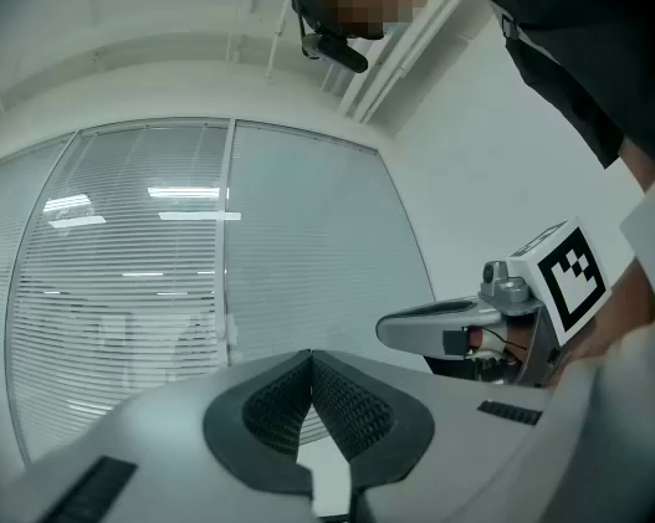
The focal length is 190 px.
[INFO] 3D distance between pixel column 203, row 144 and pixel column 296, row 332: 1.00 m
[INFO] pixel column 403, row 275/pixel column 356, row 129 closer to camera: Pixel column 403, row 275
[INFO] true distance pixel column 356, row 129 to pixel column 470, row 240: 1.11 m
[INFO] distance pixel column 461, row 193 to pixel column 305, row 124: 1.01 m
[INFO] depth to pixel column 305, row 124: 1.05 m
